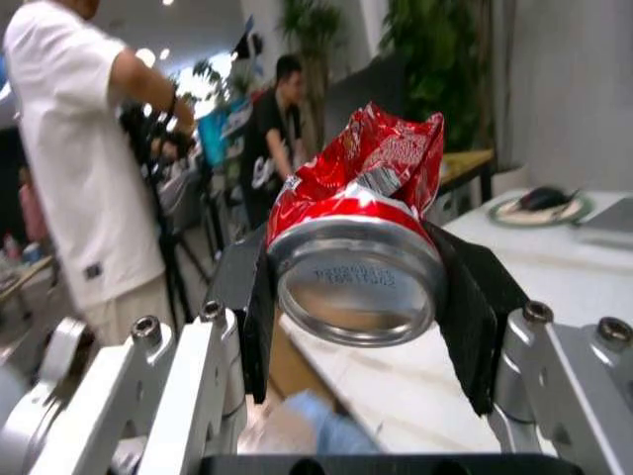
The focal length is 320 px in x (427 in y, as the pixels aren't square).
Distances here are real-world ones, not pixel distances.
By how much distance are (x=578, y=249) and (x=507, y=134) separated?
7.552 ft

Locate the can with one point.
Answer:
(357,238)

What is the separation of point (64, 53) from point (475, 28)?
8.250ft

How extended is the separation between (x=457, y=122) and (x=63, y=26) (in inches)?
96.66

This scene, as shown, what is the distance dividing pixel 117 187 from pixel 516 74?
2761 millimetres

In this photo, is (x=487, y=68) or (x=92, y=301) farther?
(x=487, y=68)

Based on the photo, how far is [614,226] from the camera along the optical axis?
58.9 centimetres

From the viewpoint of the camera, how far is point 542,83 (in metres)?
2.313

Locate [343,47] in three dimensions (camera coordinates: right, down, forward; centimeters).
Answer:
(34.1, -147.6, 329.0)

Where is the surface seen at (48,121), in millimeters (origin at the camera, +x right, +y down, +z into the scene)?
(-705, -237, 861)

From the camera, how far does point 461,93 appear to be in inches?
96.25

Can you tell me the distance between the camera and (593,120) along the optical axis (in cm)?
211.6

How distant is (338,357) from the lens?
53.3 centimetres

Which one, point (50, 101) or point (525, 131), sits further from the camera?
point (525, 131)

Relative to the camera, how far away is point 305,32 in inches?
139.26

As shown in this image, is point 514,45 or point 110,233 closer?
point 110,233

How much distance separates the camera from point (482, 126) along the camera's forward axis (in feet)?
8.247

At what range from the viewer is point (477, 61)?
239.7 centimetres
